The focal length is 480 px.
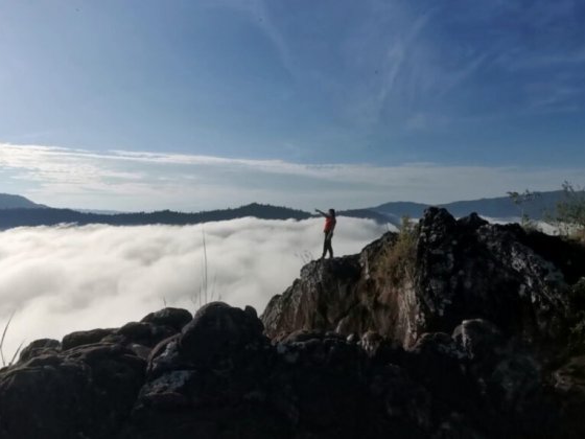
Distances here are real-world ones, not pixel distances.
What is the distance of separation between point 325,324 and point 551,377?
658 cm

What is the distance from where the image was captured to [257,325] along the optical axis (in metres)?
8.80

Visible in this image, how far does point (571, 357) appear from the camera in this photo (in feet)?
32.6

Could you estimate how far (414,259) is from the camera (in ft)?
42.3

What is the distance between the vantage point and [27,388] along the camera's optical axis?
22.1 feet

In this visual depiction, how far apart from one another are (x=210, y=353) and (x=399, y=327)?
6251 millimetres

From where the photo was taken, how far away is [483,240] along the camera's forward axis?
12.4 m

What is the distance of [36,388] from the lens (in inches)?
267

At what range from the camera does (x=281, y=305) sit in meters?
16.8

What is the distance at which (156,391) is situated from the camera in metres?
7.48

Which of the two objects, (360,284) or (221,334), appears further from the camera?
(360,284)

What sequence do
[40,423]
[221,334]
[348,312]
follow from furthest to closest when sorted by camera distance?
1. [348,312]
2. [221,334]
3. [40,423]

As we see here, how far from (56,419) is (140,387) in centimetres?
137

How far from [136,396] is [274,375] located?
7.42ft

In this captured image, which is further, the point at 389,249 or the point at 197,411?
the point at 389,249

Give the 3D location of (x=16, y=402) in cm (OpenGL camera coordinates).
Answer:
(-390, -259, -656)

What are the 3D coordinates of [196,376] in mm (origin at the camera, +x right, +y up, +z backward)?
(-1544, -2538, -7703)

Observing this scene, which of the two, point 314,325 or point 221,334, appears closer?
point 221,334

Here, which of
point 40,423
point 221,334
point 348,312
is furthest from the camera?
point 348,312

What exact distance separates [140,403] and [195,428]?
37.9 inches

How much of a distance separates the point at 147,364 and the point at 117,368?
0.54 metres

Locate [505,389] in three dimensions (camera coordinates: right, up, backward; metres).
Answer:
(3.43, -2.75, -8.11)

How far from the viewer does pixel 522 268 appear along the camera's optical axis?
1151cm
